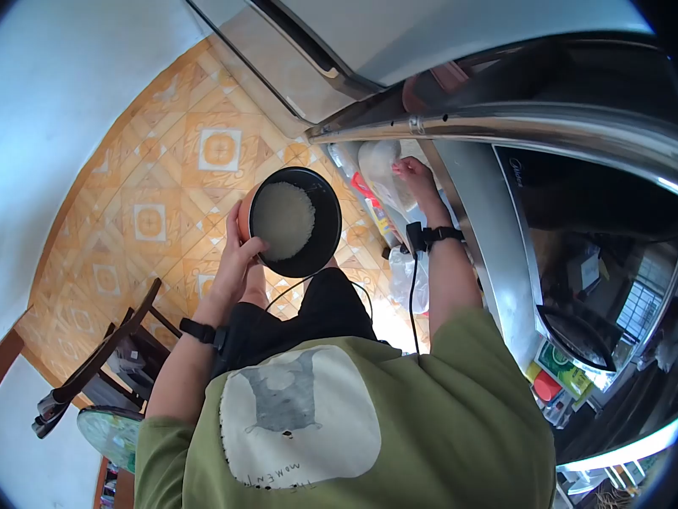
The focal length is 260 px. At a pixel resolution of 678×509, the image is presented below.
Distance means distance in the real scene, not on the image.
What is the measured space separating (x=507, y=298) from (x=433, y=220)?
215mm

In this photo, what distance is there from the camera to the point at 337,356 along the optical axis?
27.9cm

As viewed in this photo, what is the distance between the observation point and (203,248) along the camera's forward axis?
1.127m

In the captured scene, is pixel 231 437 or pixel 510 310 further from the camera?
pixel 510 310

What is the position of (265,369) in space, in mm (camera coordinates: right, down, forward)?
(-85, 137, 278)

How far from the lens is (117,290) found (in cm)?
108.1

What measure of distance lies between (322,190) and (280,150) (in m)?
0.697

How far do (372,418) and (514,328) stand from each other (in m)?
0.465

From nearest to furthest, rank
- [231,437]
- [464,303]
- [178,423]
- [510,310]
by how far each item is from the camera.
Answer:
[231,437]
[178,423]
[464,303]
[510,310]

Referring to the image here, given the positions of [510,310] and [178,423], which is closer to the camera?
[178,423]

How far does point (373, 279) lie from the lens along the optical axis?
4.668 ft

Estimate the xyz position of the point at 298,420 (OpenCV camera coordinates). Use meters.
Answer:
(-0.035, 0.154, 0.205)

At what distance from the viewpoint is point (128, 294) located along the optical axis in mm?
1094

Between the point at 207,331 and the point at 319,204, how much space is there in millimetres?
326

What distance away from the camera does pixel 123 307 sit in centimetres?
110.6

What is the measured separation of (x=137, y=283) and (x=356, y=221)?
1238 millimetres

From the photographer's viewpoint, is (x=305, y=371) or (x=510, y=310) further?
(x=510, y=310)

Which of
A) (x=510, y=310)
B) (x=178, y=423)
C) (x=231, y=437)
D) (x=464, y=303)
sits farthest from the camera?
(x=510, y=310)

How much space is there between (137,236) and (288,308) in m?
0.888

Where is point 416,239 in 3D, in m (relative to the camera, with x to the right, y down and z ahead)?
(0.140, -0.027, 0.456)

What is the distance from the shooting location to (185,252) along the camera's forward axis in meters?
1.111

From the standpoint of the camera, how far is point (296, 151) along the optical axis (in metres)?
1.088

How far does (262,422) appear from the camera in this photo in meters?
0.194
